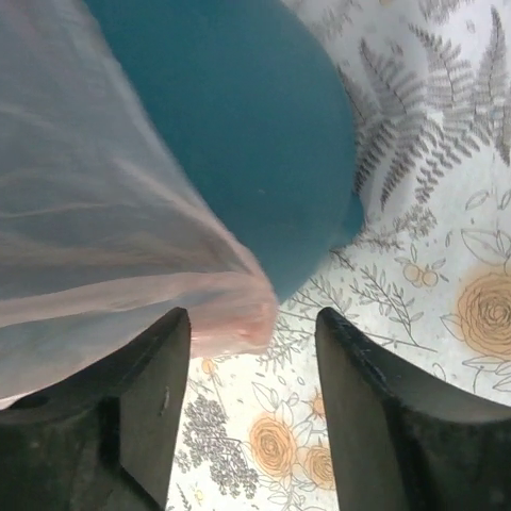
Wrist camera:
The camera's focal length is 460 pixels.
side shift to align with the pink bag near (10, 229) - 2.0 inches left
